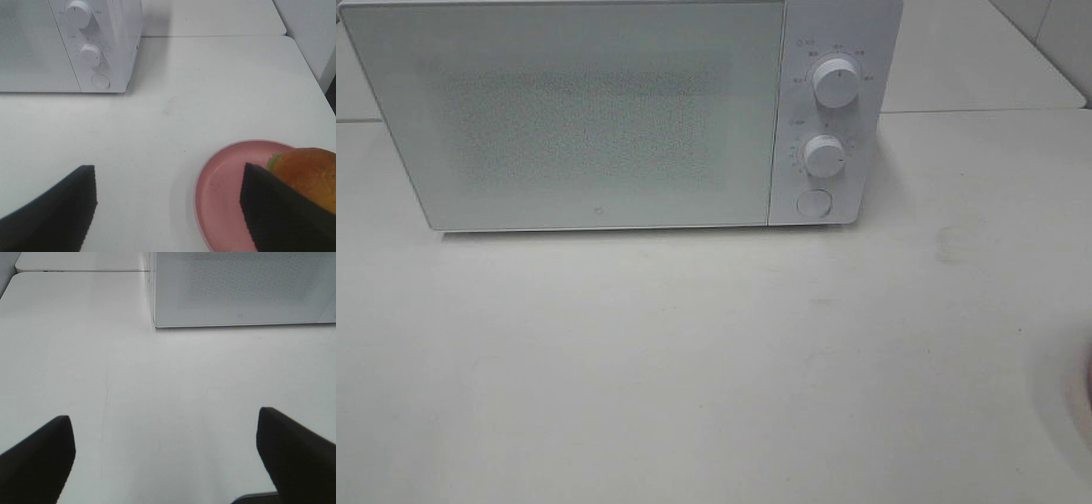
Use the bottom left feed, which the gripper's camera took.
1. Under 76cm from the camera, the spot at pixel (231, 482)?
yes
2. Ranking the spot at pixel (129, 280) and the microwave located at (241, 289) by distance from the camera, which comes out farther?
the spot at pixel (129, 280)
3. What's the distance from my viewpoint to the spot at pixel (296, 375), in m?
0.47m
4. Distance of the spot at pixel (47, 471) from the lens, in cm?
10cm
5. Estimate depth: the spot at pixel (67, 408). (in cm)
41cm
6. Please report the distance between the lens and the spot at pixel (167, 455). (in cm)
37cm
